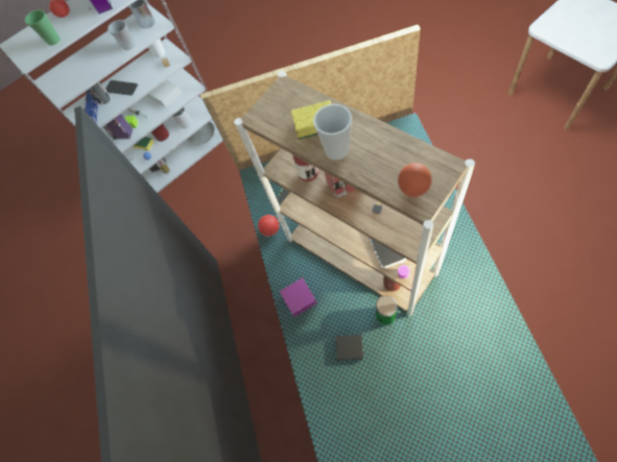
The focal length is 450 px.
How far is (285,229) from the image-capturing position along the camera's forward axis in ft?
5.076

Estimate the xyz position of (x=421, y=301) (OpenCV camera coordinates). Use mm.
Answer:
(373, 235, 1466)

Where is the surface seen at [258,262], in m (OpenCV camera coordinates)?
(-0.266, 0.167, 2.400)

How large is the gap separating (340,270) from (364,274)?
88 mm

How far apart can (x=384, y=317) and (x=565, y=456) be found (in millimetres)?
626

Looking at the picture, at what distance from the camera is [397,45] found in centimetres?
154.6

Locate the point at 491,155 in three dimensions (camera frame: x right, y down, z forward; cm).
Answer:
(102.2, -42.1, 247.5)

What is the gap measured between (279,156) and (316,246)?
0.439m

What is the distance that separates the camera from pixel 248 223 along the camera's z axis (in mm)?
2512

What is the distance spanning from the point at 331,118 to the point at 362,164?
116 millimetres

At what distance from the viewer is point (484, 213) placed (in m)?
2.330

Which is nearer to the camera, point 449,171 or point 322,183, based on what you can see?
point 449,171

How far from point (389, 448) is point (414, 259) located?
61.4cm

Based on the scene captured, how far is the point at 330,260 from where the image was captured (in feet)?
5.116

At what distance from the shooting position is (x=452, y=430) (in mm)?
1288

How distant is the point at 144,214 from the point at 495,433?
51.89 inches

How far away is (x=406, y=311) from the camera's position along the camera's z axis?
1455 mm

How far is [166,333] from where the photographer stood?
4.623 ft

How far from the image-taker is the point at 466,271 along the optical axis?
58.57 inches
